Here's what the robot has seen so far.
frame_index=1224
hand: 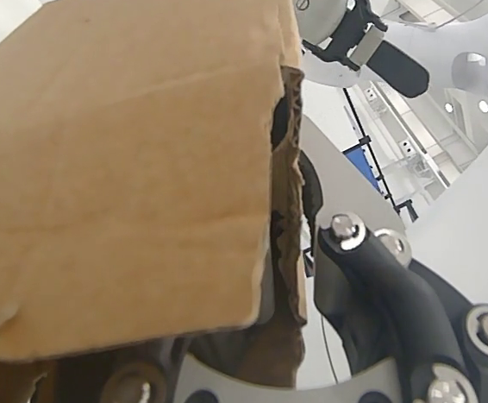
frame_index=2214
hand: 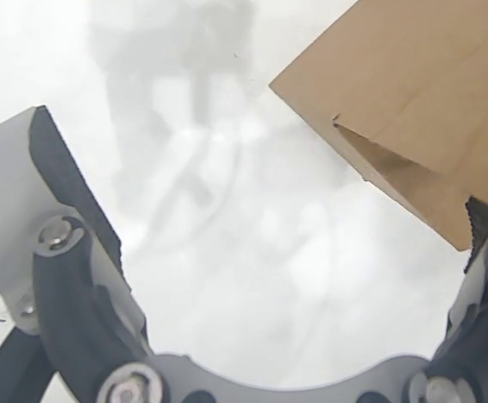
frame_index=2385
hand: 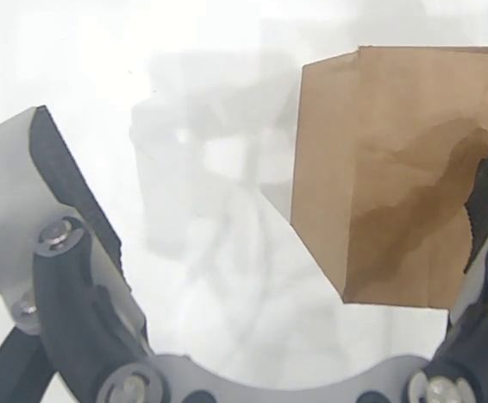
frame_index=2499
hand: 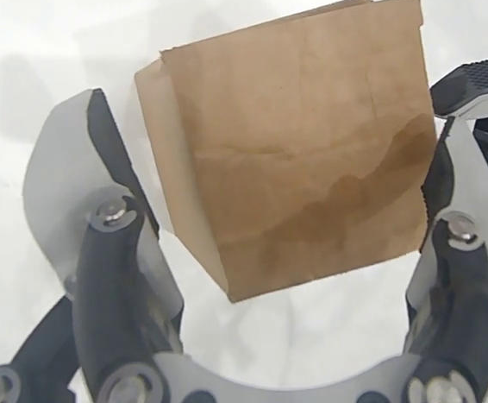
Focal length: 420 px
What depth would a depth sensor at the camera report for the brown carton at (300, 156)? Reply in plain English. From the lens, the brown carton at (300, 156) is about 12.2 cm away.
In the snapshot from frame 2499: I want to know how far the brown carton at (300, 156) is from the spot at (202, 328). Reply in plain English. Between the brown carton at (300, 156) and the spot at (202, 328), the distance is 13.2 cm.
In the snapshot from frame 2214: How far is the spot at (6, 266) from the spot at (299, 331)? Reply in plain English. A straight line from the spot at (6, 266) to the spot at (299, 331) would be 19.4 cm long.
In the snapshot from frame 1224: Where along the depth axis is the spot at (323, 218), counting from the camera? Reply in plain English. The picture puts the spot at (323, 218) at a depth of 9.4 cm.
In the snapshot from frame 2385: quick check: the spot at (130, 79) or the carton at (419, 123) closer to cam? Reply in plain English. Checking the spot at (130, 79) against the carton at (419, 123), the one with less depth is the carton at (419, 123).
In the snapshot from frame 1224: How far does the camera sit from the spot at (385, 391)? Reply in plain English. The camera is separated from the spot at (385, 391) by 6.4 cm.
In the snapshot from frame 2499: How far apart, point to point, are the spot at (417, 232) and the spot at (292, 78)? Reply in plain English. The distance of the spot at (417, 232) from the spot at (292, 78) is about 6.9 cm.
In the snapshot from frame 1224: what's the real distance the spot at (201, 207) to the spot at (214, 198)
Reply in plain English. In the real scene, the spot at (201, 207) and the spot at (214, 198) are separated by 0.2 cm, point to point.
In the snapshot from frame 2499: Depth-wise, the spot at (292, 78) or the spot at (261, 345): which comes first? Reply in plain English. Depth-wise, of the spot at (292, 78) and the spot at (261, 345), the nearer is the spot at (292, 78).
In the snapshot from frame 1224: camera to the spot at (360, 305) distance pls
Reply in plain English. Judging by eye, the spot at (360, 305) is 8.6 cm from the camera.
